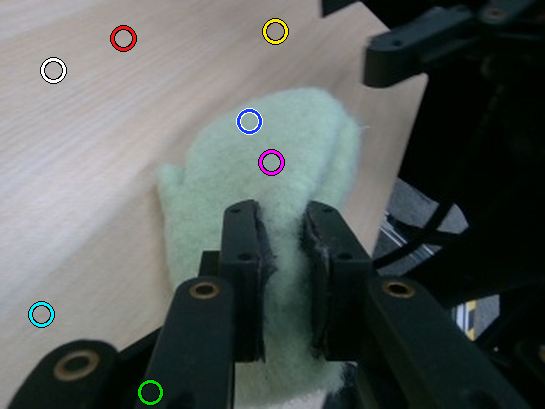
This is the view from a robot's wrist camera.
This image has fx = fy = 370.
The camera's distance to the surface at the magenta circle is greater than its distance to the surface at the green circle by 6.8 centimeters.
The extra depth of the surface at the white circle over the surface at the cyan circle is 3.9 centimeters.
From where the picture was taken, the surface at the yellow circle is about 25.6 centimeters away.
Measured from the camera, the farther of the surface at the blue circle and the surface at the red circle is the surface at the red circle.
